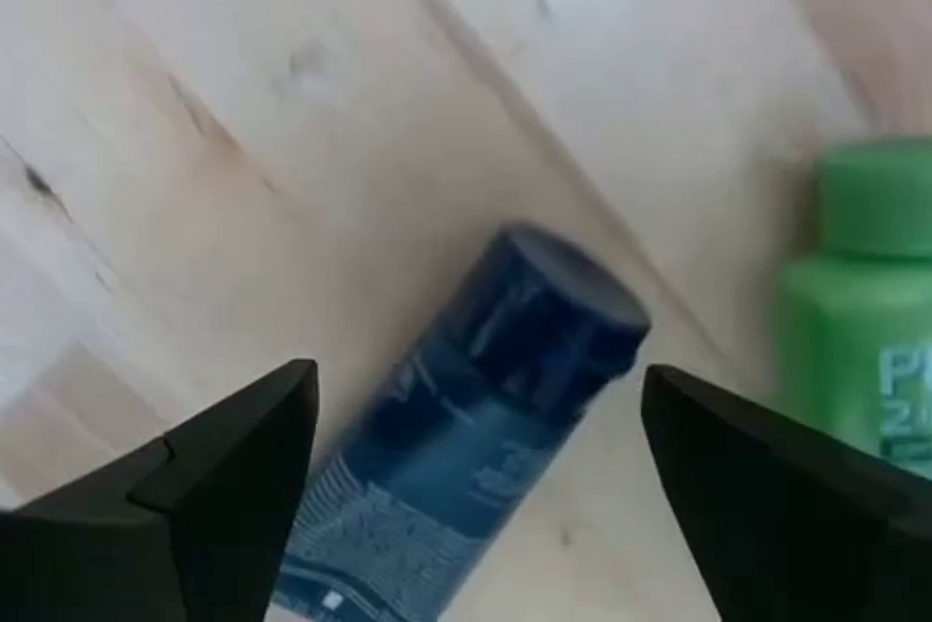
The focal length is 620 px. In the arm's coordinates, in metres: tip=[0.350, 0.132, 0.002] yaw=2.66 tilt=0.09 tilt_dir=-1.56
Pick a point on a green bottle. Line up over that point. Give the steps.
Green bottle: pixel (906, 309)
Spot straight below the gripper: (485, 389)
Gap right in the picture ≈ 0.061 m
Gap up in the picture ≈ 0.019 m
Picture right, in the arm's axes = (cos(yaw), sin(yaw)) = (cos(2.66), sin(2.66)) = (-0.886, 0.463)
Picture up, in the arm's axes = (-sin(yaw), cos(yaw)) = (-0.463, -0.886)
Move = gap right × picture right + gap up × picture up = 0.061 × (-0.886, 0.463) + 0.019 × (-0.463, -0.886) = (-0.063, 0.011) m
New position = tip + move = (0.350, 0.132) + (-0.063, 0.011) = (0.287, 0.143) m
Distance to move = √((-0.063)² + 0.011²) = 0.064 m
Lined up to begin with (within 0.02 m)? 0.064 ≥ 0.02, so no
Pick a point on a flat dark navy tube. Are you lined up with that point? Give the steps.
Flat dark navy tube: pixel (461, 411)
Spot straight below the gripper: (485, 389)
Gap right in the picture ≈ -0.004 m
Gap up in the picture ≈ 0.000 m
Picture right, in the arm's axes = (cos(yaw), sin(yaw)) = (cos(2.66), sin(2.66)) = (-0.886, 0.463)
Picture up, in the arm's axes = (-sin(yaw), cos(yaw)) = (-0.463, -0.886)
Move = gap right × picture right + gap up × picture up = -0.004 × (-0.886, 0.463) + 0.000 × (-0.463, -0.886) = (0.004, -0.002) m
New position = tip + move = (0.350, 0.132) + (0.004, -0.002) = (0.354, 0.130) m
Distance to move = √(0.004² + (-0.002)²) = 0.004 m
Lined up (within 0.02 m)? 0.004 < 0.02, so yes
